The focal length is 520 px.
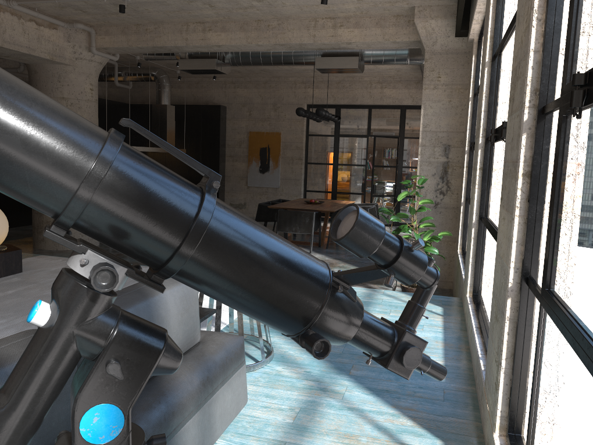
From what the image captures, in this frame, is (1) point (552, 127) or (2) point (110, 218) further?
(1) point (552, 127)

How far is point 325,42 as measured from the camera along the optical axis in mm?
7294

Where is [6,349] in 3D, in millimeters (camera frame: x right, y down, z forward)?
(-790, 345, 1404)

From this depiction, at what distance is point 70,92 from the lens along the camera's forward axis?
839cm

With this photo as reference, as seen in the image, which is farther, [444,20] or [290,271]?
[444,20]

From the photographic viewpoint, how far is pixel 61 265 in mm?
5460

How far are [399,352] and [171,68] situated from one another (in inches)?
523

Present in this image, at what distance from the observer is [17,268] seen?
5.03 metres

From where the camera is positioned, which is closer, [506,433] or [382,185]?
[506,433]

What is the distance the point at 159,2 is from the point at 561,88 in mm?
6391

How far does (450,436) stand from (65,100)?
8.06 m

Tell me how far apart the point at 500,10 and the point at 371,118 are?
31.8 feet

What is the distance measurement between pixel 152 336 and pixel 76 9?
8.07 meters

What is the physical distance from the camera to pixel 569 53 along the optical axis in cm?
152

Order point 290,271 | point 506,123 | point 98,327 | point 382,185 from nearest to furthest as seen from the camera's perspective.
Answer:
point 98,327
point 290,271
point 506,123
point 382,185

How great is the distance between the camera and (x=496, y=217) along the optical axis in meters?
3.11

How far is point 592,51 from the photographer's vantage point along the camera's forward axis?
1303 mm

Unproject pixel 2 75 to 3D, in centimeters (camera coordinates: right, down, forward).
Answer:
(-25, -13, 44)

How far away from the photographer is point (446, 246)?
273 inches

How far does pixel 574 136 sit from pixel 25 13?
7788mm

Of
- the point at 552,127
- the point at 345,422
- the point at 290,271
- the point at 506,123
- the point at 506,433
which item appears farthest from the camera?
the point at 506,123

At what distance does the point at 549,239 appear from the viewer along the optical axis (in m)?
1.61

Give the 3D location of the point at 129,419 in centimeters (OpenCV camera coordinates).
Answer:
(-17, 20, 52)
